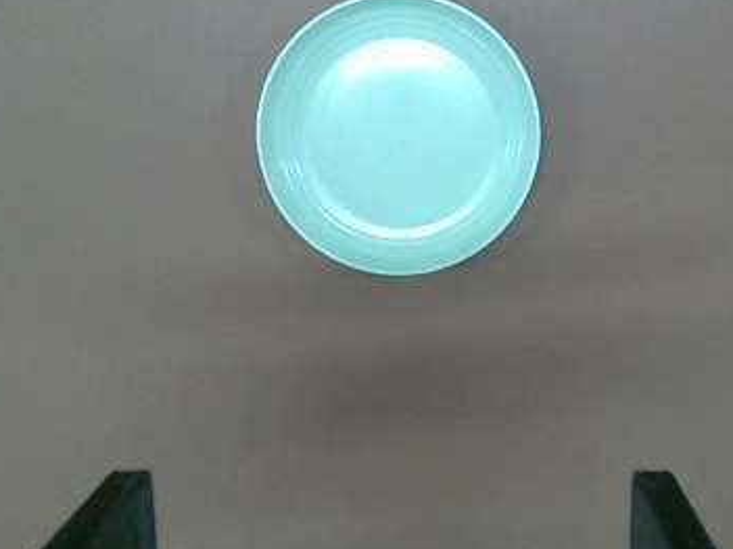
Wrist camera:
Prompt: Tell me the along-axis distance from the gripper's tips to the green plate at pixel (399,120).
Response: about 0.423 m

